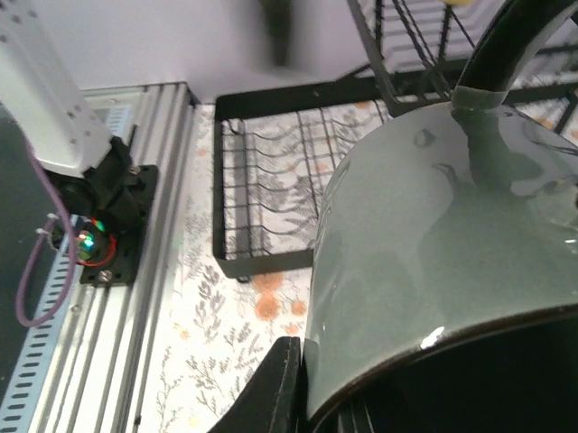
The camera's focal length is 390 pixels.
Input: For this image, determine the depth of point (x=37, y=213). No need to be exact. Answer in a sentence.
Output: It's 23 in away.
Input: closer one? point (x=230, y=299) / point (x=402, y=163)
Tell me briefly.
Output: Point (x=402, y=163), by the look of it.
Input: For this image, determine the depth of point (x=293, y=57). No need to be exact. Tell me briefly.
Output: 27 in.
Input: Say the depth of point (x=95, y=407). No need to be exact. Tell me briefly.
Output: Somewhere near 17 in.
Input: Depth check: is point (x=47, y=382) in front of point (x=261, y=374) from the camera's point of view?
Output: Nope
